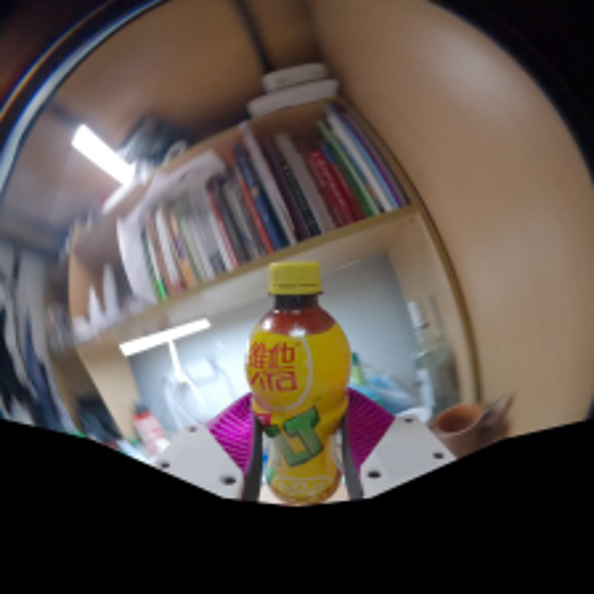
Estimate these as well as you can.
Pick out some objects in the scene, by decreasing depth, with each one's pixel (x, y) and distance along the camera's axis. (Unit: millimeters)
- book: [155, 245], 473 mm
- book: [205, 239], 468 mm
- book: [216, 218], 466 mm
- book: [160, 218], 460 mm
- book: [186, 271], 452 mm
- book: [253, 247], 449 mm
- book: [242, 186], 442 mm
- book: [332, 144], 441 mm
- book: [348, 194], 438 mm
- book: [340, 210], 437 mm
- book: [285, 144], 429 mm
- book: [263, 210], 422 mm
- book: [298, 208], 419 mm
- book: [263, 171], 408 mm
- clear glass bottle: [433, 359], 389 mm
- book: [383, 192], 379 mm
- book: [396, 189], 375 mm

